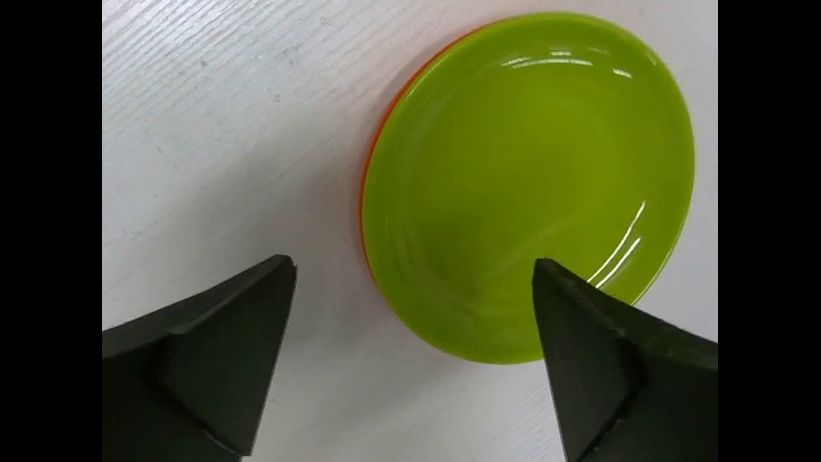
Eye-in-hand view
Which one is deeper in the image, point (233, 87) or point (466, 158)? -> point (466, 158)
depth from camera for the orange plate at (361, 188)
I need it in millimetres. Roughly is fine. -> 183
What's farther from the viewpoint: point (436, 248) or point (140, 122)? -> point (436, 248)
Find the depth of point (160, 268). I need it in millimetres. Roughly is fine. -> 181
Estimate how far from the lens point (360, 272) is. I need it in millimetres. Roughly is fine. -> 203
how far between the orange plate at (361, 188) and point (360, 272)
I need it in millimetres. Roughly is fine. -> 40
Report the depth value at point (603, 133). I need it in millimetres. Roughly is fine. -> 203
